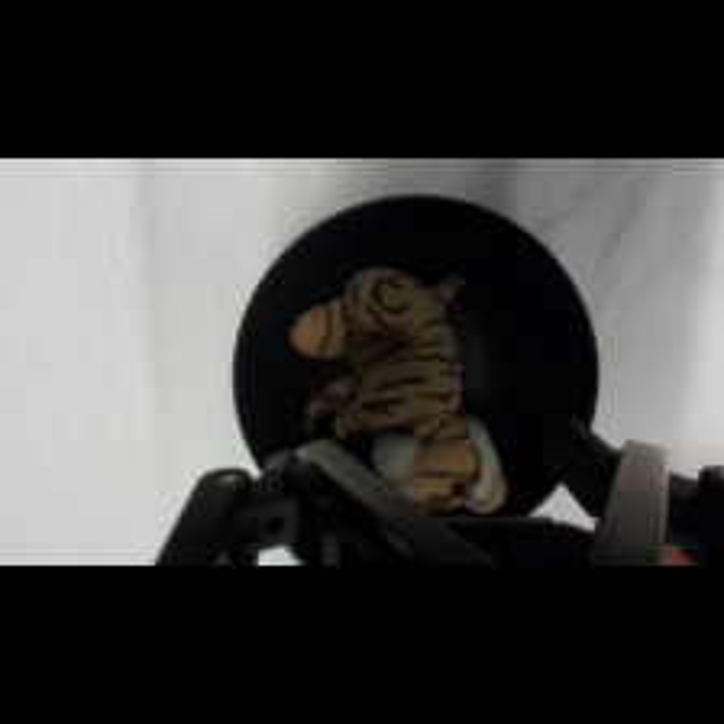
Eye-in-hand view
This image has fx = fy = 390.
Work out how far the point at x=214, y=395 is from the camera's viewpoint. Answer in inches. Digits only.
10.0
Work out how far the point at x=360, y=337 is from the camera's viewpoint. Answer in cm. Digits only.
21.8
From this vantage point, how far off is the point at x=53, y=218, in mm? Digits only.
242
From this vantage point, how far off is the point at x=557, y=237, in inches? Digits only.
9.1
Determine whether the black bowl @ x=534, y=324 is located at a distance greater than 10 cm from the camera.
Yes.
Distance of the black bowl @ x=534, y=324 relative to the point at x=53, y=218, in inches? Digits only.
11.5
